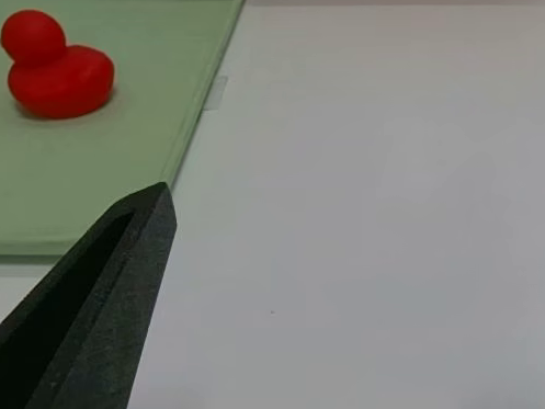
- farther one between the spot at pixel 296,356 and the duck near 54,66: The duck near 54,66
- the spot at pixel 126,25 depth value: 407 millimeters
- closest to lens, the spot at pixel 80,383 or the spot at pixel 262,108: The spot at pixel 80,383
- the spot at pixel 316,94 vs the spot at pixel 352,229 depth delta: 77 millimeters
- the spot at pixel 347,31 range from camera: 397 millimeters
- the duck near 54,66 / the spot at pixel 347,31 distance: 154 millimeters
